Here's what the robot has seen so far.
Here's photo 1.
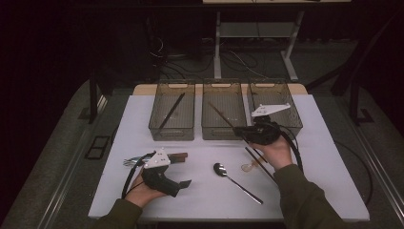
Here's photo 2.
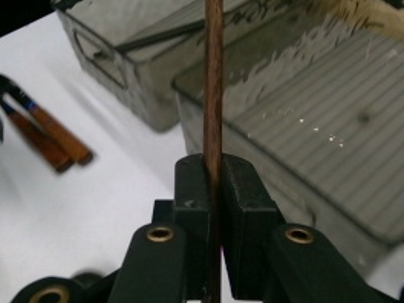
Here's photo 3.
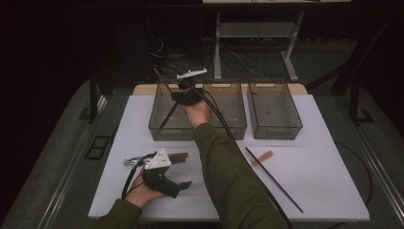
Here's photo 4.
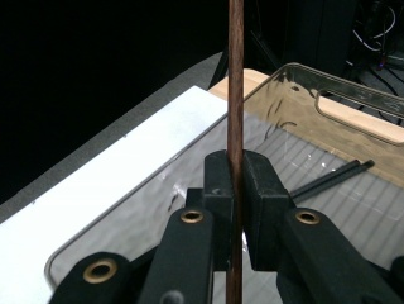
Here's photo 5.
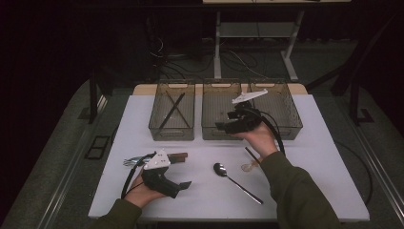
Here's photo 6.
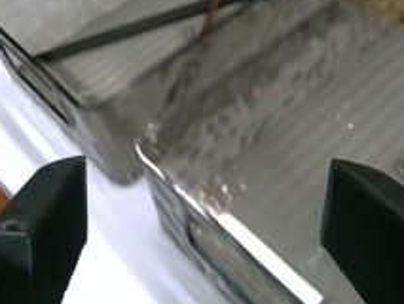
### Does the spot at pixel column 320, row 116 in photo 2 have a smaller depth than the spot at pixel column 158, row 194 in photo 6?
No.

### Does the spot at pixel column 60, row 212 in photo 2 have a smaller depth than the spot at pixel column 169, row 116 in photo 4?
Yes.

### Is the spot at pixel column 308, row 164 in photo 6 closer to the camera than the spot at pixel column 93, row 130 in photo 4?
Yes.

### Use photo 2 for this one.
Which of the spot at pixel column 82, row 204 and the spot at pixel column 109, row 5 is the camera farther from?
The spot at pixel column 109, row 5.

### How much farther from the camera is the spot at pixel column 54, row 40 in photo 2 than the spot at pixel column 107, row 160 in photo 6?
173 millimeters.

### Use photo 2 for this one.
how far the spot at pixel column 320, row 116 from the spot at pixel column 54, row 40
328 millimeters.

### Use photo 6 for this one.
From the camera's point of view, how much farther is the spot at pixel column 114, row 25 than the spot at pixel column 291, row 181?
93 millimeters.

